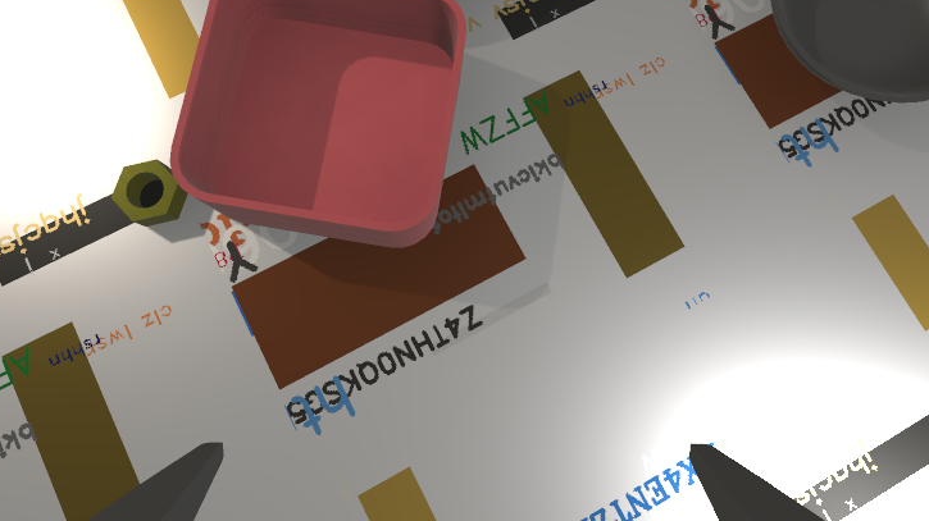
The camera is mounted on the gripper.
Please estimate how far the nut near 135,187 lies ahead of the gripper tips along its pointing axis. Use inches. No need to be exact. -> 6 inches
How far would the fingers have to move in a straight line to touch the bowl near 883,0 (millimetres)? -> 327 millimetres
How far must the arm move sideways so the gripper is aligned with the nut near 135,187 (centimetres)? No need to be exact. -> left 15 centimetres
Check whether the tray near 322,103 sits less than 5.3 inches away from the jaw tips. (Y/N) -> N
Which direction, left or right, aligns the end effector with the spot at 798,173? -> right
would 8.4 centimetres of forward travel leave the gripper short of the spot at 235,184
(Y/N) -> Y
